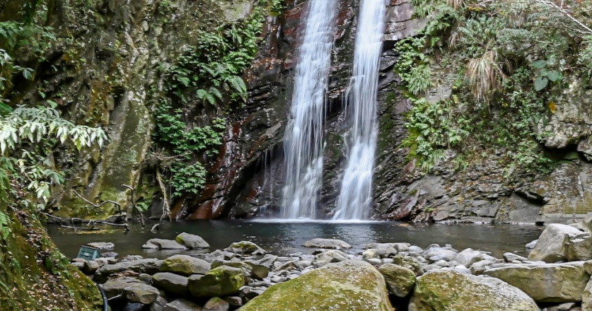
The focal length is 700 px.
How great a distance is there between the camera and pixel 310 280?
547cm

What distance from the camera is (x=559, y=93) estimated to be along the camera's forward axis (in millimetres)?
12347

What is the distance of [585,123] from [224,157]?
653 centimetres

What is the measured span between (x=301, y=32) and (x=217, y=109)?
7.96ft

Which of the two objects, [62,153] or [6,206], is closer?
[6,206]

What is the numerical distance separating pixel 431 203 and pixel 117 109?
5783 mm

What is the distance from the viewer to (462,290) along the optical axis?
216 inches

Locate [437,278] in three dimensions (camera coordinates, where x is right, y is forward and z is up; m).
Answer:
(1.12, 5.64, -0.97)

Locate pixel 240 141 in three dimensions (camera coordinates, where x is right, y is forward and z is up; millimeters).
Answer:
(-1072, 13558, 276)

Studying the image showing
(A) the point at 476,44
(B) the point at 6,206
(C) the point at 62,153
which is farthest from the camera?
(A) the point at 476,44

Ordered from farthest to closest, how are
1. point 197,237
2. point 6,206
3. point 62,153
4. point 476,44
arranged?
point 476,44 → point 62,153 → point 197,237 → point 6,206

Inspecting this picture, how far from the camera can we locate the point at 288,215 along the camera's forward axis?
41.7 ft

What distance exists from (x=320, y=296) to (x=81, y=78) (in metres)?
7.53

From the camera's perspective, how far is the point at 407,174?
41.8ft

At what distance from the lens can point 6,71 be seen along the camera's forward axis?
436 centimetres

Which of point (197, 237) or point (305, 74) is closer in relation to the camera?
point (197, 237)

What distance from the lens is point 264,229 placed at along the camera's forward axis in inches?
430

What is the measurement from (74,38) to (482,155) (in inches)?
290

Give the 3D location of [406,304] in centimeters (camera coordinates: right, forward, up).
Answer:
(91, 591, -122)

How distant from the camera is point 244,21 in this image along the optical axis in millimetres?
14914

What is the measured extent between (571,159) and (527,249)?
433cm

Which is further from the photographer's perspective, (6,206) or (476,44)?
(476,44)

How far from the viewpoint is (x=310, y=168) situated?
12973 millimetres
